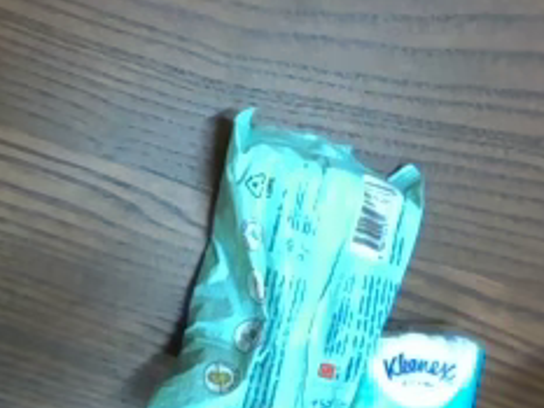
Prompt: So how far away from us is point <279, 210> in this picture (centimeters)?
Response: 27.5 centimeters

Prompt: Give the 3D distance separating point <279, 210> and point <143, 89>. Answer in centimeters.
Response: 6.8 centimeters

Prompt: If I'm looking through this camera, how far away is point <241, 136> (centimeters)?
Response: 27.7 centimeters

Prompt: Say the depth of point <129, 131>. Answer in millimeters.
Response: 284 millimeters

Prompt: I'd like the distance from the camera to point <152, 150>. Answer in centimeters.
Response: 28.7 centimeters

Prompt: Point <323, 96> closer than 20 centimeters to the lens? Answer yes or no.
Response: no

